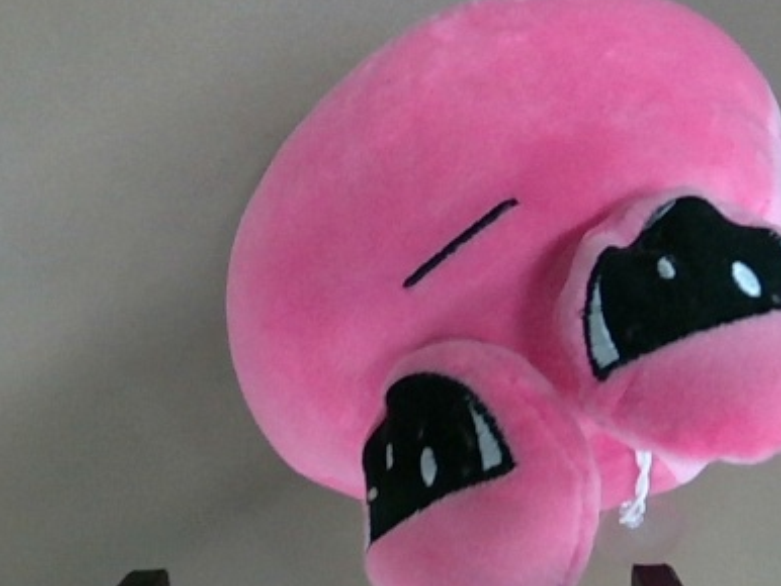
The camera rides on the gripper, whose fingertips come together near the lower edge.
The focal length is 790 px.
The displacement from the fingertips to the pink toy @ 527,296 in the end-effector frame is 0.03 metres to the right, 0.06 metres up and 0.02 metres forward.
